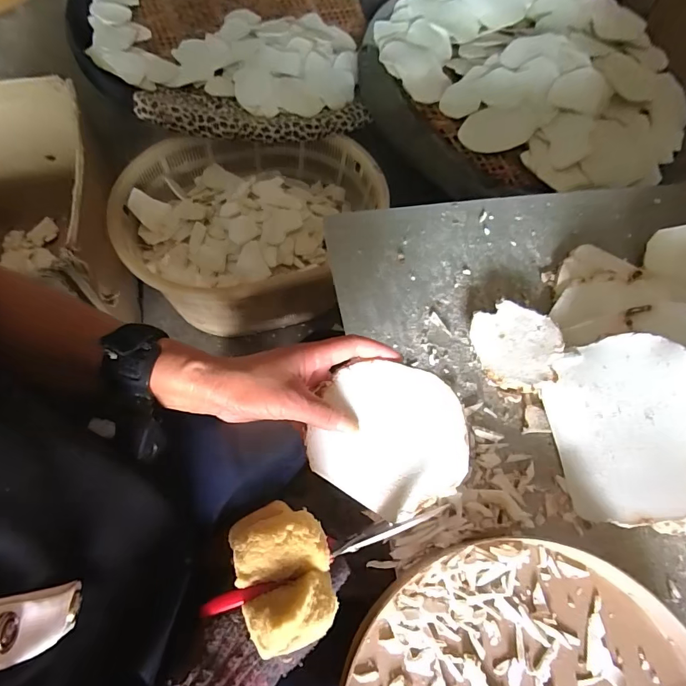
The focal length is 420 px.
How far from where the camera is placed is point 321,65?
3.861ft

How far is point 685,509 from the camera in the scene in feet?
1.188

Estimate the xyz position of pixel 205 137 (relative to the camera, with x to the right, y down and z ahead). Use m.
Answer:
(-0.328, -0.476, 1.045)

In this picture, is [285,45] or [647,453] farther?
[285,45]

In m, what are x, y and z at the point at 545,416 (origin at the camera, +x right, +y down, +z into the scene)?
(0.213, 0.081, 0.453)

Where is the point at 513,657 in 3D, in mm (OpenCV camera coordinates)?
(144, 268, 340)

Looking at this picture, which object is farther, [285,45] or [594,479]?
[285,45]

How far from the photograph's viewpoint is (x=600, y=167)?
3.246ft

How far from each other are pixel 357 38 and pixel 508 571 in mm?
1506

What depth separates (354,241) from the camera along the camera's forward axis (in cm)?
54.9

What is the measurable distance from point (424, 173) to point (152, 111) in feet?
2.154

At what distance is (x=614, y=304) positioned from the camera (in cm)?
47.7

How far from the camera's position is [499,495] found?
0.402 metres

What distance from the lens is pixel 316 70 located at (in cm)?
117.4

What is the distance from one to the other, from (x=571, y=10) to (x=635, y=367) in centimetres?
127.9

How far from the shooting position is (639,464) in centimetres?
39.3

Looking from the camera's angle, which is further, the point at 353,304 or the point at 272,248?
the point at 272,248

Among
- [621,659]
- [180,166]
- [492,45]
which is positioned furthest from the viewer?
[492,45]

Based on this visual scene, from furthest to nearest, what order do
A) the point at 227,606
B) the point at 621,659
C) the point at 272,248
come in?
the point at 272,248, the point at 621,659, the point at 227,606

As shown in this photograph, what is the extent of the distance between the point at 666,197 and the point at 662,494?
44.1 centimetres

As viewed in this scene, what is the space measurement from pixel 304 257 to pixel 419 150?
0.432 meters

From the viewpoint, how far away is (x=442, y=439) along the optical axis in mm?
330

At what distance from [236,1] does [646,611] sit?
5.772 ft
